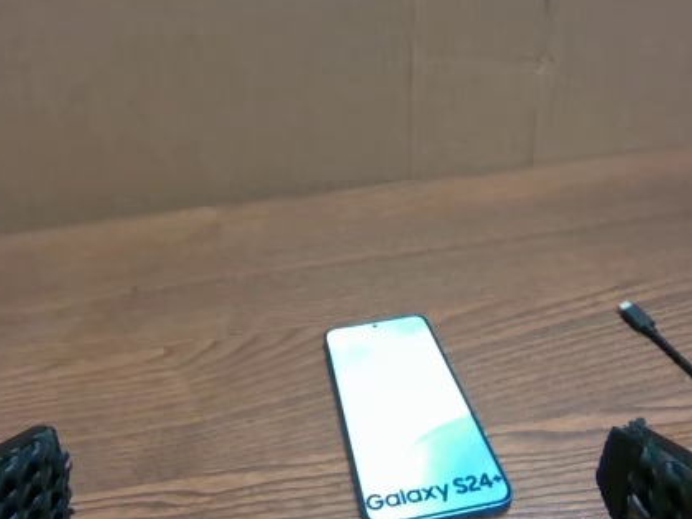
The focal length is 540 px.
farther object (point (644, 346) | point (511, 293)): Point (511, 293).
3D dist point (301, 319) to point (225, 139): 279 mm.
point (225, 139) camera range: 601 mm.
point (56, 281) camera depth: 491 mm.
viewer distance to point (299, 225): 555 mm.
